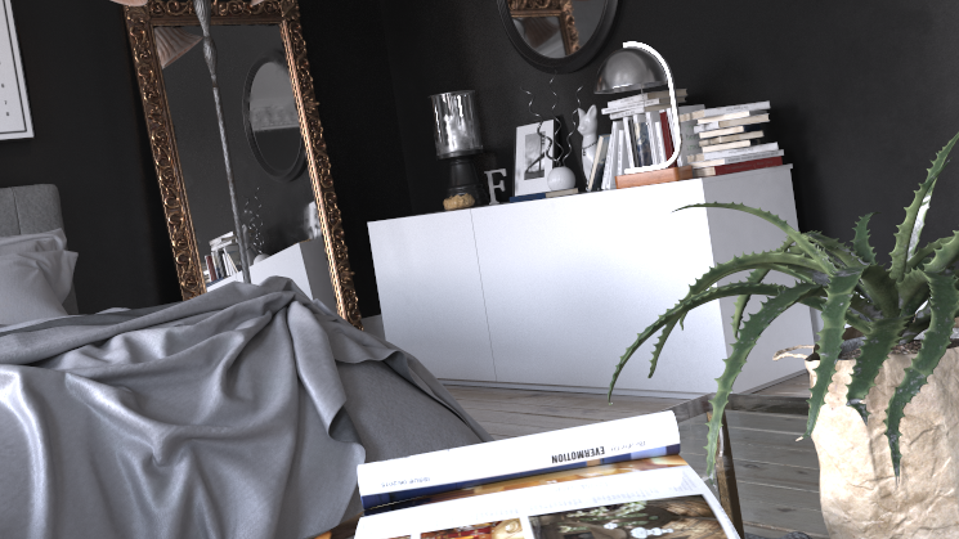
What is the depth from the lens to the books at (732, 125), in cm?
472.2
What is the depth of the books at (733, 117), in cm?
473.7
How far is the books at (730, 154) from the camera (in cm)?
472.5
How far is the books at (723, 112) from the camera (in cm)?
471.4
